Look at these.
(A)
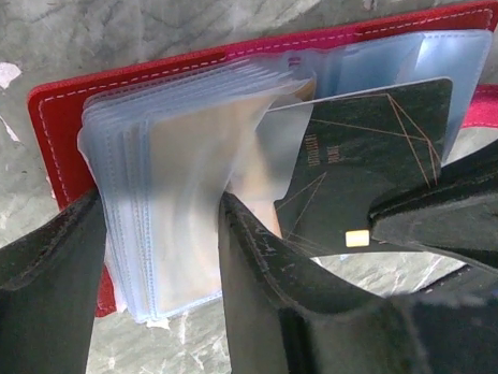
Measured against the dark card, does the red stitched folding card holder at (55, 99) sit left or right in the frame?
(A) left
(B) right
(A)
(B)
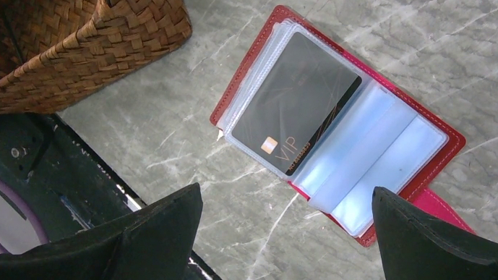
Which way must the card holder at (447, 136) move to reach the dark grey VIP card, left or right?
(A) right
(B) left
(B)
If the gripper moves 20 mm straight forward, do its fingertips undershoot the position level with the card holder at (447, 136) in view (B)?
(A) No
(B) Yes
(B)
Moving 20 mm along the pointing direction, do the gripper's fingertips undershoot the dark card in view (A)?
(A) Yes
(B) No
(B)
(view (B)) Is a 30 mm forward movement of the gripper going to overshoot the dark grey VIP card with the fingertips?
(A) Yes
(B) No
(B)
